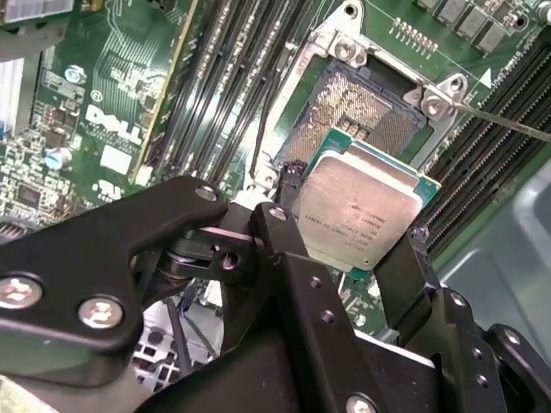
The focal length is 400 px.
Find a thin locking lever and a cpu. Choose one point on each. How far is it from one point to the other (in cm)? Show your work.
Thin locking lever: at (520, 126), depth: about 13.4 cm
Cpu: at (362, 206), depth: about 14.8 cm
Offset across the image: about 5.8 cm
Depth offset = 14.8 - 13.4 = 1.4 cm
Straight-line distance = sqrt(offset across the image^2 + depth offset^2) = sqrt(5.8^2 + 1.4^2) = 6.0 cm
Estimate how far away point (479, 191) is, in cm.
20.3
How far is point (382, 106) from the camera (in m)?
0.178
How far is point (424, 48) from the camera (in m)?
0.167
